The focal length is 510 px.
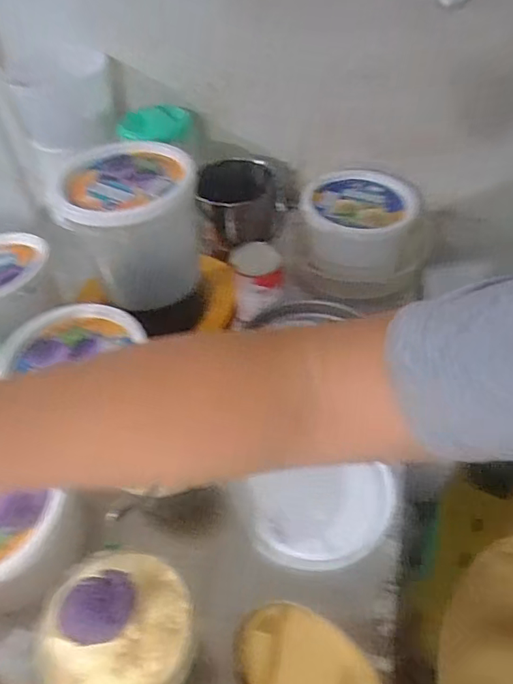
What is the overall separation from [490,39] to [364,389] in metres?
0.77

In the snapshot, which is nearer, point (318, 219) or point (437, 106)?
point (318, 219)

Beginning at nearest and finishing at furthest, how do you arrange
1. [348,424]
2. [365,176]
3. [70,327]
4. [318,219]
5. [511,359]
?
[511,359]
[348,424]
[70,327]
[318,219]
[365,176]

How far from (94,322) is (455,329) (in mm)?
514

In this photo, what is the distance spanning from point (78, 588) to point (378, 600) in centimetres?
29.4

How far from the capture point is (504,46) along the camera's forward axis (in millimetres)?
793

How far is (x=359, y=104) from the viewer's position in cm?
101.0

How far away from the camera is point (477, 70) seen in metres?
0.83

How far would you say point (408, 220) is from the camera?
773 millimetres

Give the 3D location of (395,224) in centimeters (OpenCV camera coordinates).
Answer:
(21.3, -17.9, 77.5)

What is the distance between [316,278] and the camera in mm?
799

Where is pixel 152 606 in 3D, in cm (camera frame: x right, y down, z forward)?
(-8.3, 21.1, 40.5)

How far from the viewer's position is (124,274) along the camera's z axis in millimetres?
684

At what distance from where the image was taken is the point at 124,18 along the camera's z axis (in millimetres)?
912

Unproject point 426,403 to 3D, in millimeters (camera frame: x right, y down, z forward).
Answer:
(74, 27, 221)

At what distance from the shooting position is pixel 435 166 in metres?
1.05

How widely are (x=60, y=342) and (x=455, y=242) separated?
751 mm

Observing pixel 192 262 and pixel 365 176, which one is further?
pixel 365 176

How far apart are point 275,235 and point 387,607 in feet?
1.89

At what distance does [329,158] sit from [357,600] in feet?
2.86

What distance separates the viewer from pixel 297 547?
1.747 feet

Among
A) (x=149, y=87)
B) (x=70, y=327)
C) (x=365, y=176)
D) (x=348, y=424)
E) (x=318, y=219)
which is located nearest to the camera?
(x=348, y=424)

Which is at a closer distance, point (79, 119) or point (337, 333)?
point (337, 333)
